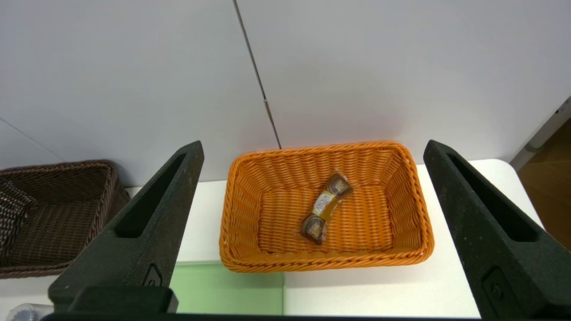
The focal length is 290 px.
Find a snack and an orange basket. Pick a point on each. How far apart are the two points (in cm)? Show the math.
Snack: at (337, 190), depth: about 47.2 cm
Orange basket: at (379, 230), depth: about 47.0 cm
Gap in the image plane: about 9.4 cm
Depth gap = 47.2 - 47.0 = 0.2 cm
Distance = sqrt(gap in the image plane^2 + depth gap^2) = sqrt(9.4^2 + 0.2^2) = 9.4 cm
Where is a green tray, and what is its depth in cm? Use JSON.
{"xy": [215, 290], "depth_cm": 46.7}
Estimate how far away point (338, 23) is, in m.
0.316
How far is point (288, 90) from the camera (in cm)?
39.2
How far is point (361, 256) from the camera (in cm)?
37.9
